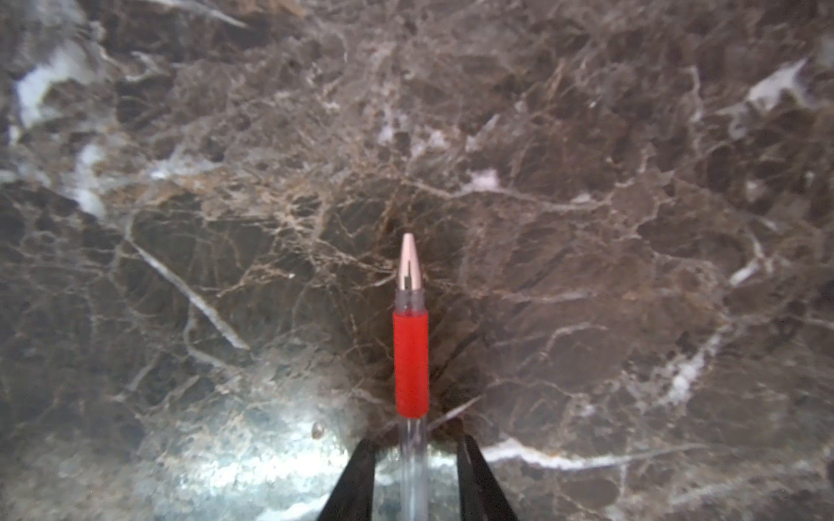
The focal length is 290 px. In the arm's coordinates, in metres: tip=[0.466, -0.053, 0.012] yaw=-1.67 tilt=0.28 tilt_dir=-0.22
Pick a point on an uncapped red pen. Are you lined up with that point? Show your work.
Uncapped red pen: at (411, 357)
Where the gripper would land: (411, 423)
Error right in the picture ≈ 0.000 m
Error up in the picture ≈ 0.025 m
Picture right, in the arm's axes = (cos(yaw), sin(yaw)) = (cos(-1.67), sin(-1.67)) = (-0.099, -0.995)
Picture up, in the arm's axes = (-sin(yaw), cos(yaw)) = (0.995, -0.099)
Move = error right * picture right + error up * picture up = 0.000 * (-0.099, -0.995) + 0.025 * (0.995, -0.099) = (0.025, -0.002) m
Goal = tip + move = (0.466, -0.053) + (0.025, -0.002) = (0.491, -0.055) m
Length of the move = sqrt(0.025^2 + (-0.002)^2) = 0.025 m
Lined up (within 0.02 m)? 0.025 >= 0.02, so no
